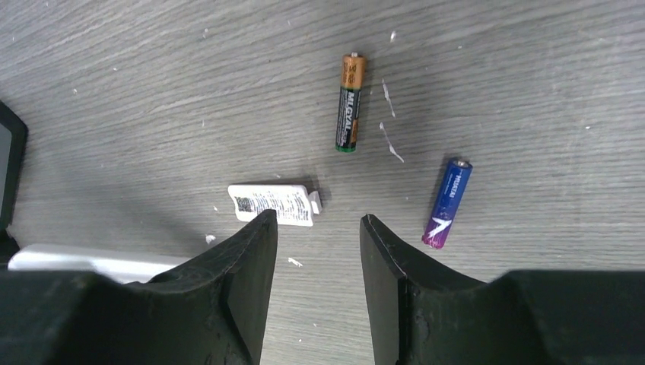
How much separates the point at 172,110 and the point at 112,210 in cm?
11.6

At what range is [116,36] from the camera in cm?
18.5

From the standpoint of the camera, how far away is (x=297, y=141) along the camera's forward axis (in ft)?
0.56

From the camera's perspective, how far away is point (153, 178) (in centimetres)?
22.2

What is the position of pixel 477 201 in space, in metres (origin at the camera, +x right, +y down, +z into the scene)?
(0.069, 0.008, 0.148)

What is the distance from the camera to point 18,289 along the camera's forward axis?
3.3 centimetres

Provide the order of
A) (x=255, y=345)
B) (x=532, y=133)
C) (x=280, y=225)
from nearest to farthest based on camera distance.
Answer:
(x=255, y=345) → (x=532, y=133) → (x=280, y=225)

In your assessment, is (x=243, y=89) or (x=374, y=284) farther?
(x=243, y=89)

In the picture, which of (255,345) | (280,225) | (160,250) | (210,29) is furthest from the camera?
(160,250)

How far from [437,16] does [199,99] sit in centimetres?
12.7

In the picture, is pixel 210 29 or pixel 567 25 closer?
pixel 567 25

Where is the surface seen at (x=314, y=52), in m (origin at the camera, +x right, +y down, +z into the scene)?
(-0.004, -0.059, 0.148)

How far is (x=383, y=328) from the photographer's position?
0.09 meters

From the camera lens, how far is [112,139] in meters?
0.22

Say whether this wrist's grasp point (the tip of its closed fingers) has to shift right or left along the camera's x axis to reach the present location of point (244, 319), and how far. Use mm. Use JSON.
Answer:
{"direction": "left", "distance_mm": 18}

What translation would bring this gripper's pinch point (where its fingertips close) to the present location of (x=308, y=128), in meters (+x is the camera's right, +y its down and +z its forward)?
(-0.005, -0.045, 0.015)

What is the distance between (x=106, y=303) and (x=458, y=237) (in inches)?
5.98

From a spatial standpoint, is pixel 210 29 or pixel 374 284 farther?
pixel 210 29

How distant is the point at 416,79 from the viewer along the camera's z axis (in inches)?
5.40

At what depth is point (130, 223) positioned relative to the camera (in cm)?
25.3

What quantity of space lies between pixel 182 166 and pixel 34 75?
128mm

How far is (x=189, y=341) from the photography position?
2.24 inches

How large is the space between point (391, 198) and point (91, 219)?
9.89 inches

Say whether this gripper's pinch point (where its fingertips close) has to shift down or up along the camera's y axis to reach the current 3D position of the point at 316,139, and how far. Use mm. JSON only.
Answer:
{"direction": "up", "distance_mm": 39}

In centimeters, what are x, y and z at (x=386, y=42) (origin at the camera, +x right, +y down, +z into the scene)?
(2.6, -5.8, 13.6)

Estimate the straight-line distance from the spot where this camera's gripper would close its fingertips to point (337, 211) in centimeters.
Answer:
3.1

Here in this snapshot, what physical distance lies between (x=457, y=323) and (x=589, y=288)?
0.02m
